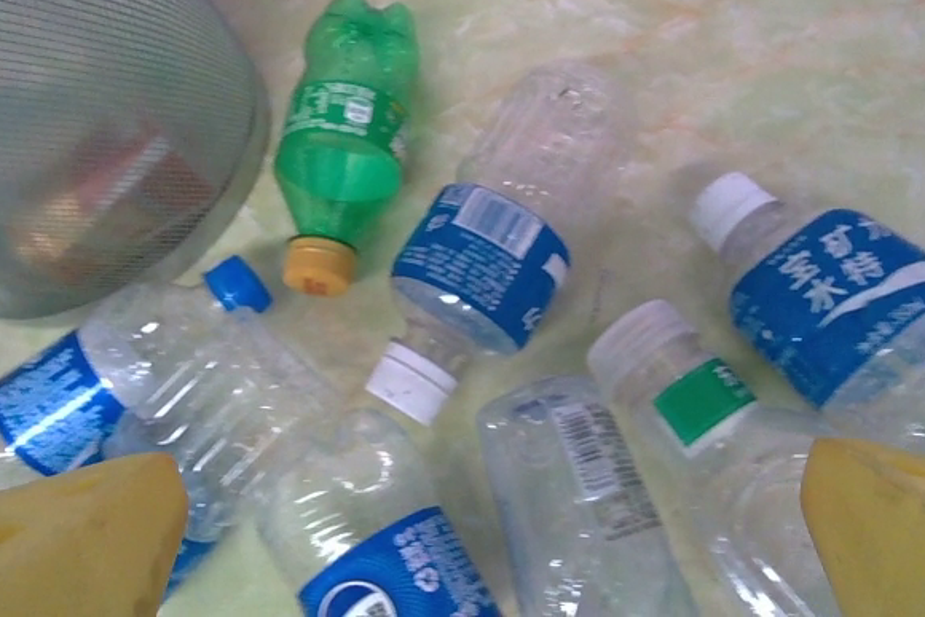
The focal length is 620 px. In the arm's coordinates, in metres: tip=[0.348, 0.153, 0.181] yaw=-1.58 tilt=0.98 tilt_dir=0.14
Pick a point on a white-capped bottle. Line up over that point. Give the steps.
White-capped bottle: pixel (736, 453)
Where the gripper would land: (576, 537)
Offset right in the picture ≈ 0.052 m
Offset up in the picture ≈ 0.021 m
Picture right, in the arm's axes = (cos(yaw), sin(yaw)) = (cos(-1.58), sin(-1.58)) = (-0.009, -1.000)
Picture up, in the arm's axes = (-sin(yaw), cos(yaw)) = (1.000, -0.009)
Move = offset right * picture right + offset up * picture up = 0.052 * (-0.009, -1.000) + 0.021 * (1.000, -0.009) = (0.021, -0.052) m
New position = tip + move = (0.348, 0.153) + (0.021, -0.052) = (0.369, 0.101) m
Length of the move = sqrt(0.021^2 + (-0.052)^2) = 0.056 m
Lined up before moving (within 0.02 m)? 0.056 >= 0.02, so no
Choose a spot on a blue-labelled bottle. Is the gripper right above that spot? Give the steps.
Blue-labelled bottle: pixel (45, 418)
Where the gripper would land: (576, 537)
Offset right in the picture ≈ -0.206 m
Offset up in the picture ≈ 0.049 m
Picture right, in the arm's axes = (cos(yaw), sin(yaw)) = (cos(-1.58), sin(-1.58)) = (-0.009, -1.000)
Picture up, in the arm's axes = (-sin(yaw), cos(yaw)) = (1.000, -0.009)
Move = offset right * picture right + offset up * picture up = -0.206 * (-0.009, -1.000) + 0.049 * (1.000, -0.009) = (0.051, 0.206) m
New position = tip + move = (0.348, 0.153) + (0.051, 0.206) = (0.399, 0.359) m
Length of the move = sqrt(0.051^2 + 0.206^2) = 0.212 m
Lined up (within 0.02 m)? 0.212 >= 0.02, so no
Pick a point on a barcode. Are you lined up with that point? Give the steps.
Barcode: pixel (487, 214)
Where the gripper would land: (576, 537)
Offset right in the picture ≈ -0.021 m
Offset up in the picture ≈ 0.111 m
Picture right, in the arm's axes = (cos(yaw), sin(yaw)) = (cos(-1.58), sin(-1.58)) = (-0.009, -1.000)
Picture up, in the arm's axes = (-sin(yaw), cos(yaw)) = (1.000, -0.009)
Move = offset right * picture right + offset up * picture up = -0.021 * (-0.009, -1.000) + 0.111 * (1.000, -0.009) = (0.111, 0.020) m
New position = tip + move = (0.348, 0.153) + (0.111, 0.020) = (0.459, 0.173) m
Length of the move = sqrt(0.111^2 + 0.020^2) = 0.113 m
Lined up (within 0.02 m)? 0.113 >= 0.02, so no
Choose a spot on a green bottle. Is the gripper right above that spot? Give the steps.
Green bottle: pixel (338, 171)
Where the gripper would land: (576, 537)
Offset right in the picture ≈ -0.091 m
Offset up in the picture ≈ 0.152 m
Picture right, in the arm's axes = (cos(yaw), sin(yaw)) = (cos(-1.58), sin(-1.58)) = (-0.009, -1.000)
Picture up, in the arm's axes = (-sin(yaw), cos(yaw)) = (1.000, -0.009)
Move = offset right * picture right + offset up * picture up = -0.091 * (-0.009, -1.000) + 0.152 * (1.000, -0.009) = (0.153, 0.090) m
New position = tip + move = (0.348, 0.153) + (0.153, 0.090) = (0.501, 0.243) m
Length of the move = sqrt(0.153^2 + 0.090^2) = 0.178 m
Lined up (within 0.02 m)? 0.178 >= 0.02, so no
